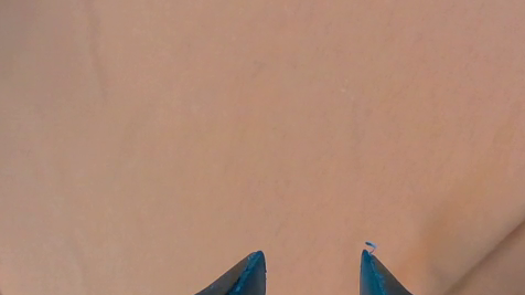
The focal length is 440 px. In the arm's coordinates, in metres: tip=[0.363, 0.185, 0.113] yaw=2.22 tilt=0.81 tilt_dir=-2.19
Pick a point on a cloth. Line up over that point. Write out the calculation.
Cloth: pixel (181, 109)
Spot straight below the gripper: (372, 224)
Offset right in the image ~ -0.121 m
Offset up in the image ~ 0.068 m
Image right, in the arm's axes = (cos(yaw), sin(yaw)) = (cos(2.22), sin(2.22)) = (-0.605, 0.797)
Image up, in the arm's axes = (-sin(yaw), cos(yaw)) = (-0.797, -0.605)
Move = offset right * image right + offset up * image up = -0.121 * (-0.605, 0.797) + 0.068 * (-0.797, -0.605) = (0.019, -0.138) m
New position = tip + move = (0.363, 0.185) + (0.019, -0.138) = (0.382, 0.047) m
Distance to move = sqrt(0.019**2 + (-0.138)**2) = 0.139 m
Lined up to begin with (within 0.02 m)? 0.139 >= 0.02, so no
